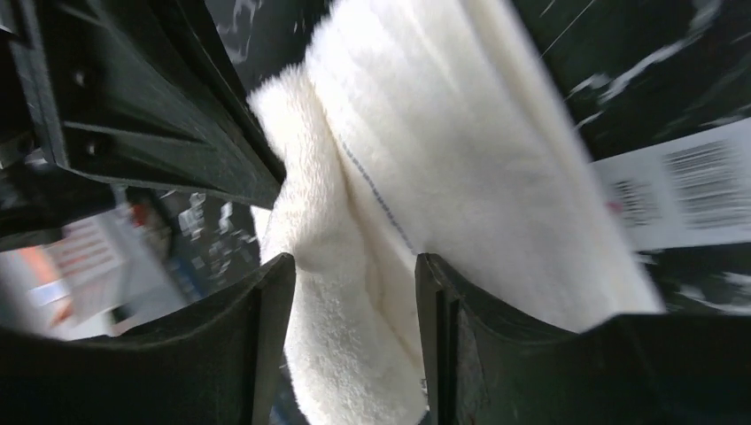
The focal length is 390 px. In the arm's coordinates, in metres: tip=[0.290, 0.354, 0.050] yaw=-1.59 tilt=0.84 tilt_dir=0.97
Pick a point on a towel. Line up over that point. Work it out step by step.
Towel: pixel (426, 143)
Where the gripper would land: (394, 237)
Gap right in the image ~ 0.012 m
Gap up in the image ~ 0.043 m
Image right, in the arm's axes = (cos(yaw), sin(yaw)) = (cos(-1.59), sin(-1.59)) = (-0.019, -1.000)
Image up, in the arm's axes = (-sin(yaw), cos(yaw)) = (1.000, -0.019)
Move = gap right * image right + gap up * image up = 0.012 * (-0.019, -1.000) + 0.043 * (1.000, -0.019) = (0.043, -0.013) m
New position = tip + move = (0.290, 0.354) + (0.043, -0.013) = (0.333, 0.341) m
Length of the move = sqrt(0.043**2 + (-0.013)**2) = 0.045 m
Lined up to begin with (within 0.02 m)? 0.045 >= 0.02, so no
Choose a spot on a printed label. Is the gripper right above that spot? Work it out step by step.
Printed label: pixel (677, 183)
Where the gripper would land: (394, 237)
Gap right in the image ~ 0.087 m
Gap up in the image ~ 0.045 m
Image right, in the arm's axes = (cos(yaw), sin(yaw)) = (cos(-1.59), sin(-1.59)) = (-0.019, -1.000)
Image up, in the arm's axes = (-sin(yaw), cos(yaw)) = (1.000, -0.019)
Move = gap right * image right + gap up * image up = 0.087 * (-0.019, -1.000) + 0.045 * (1.000, -0.019) = (0.043, -0.088) m
New position = tip + move = (0.290, 0.354) + (0.043, -0.088) = (0.333, 0.266) m
Length of the move = sqrt(0.043**2 + (-0.088)**2) = 0.098 m
Lined up (within 0.02 m)? 0.098 >= 0.02, so no
